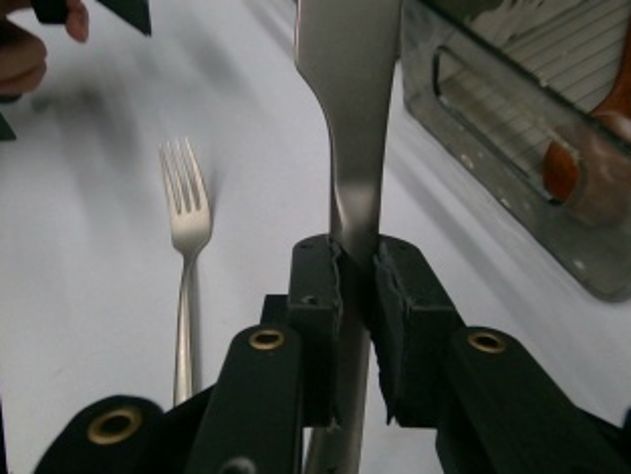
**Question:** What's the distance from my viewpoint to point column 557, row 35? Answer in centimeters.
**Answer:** 26 centimeters.

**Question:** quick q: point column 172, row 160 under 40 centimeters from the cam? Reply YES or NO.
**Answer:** YES.

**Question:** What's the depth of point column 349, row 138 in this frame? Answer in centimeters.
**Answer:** 9 centimeters.

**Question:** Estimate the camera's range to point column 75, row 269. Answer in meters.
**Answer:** 0.25 meters.

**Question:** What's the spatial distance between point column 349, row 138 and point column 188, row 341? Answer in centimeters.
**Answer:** 15 centimeters.

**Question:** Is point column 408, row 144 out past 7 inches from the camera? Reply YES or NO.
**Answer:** YES.

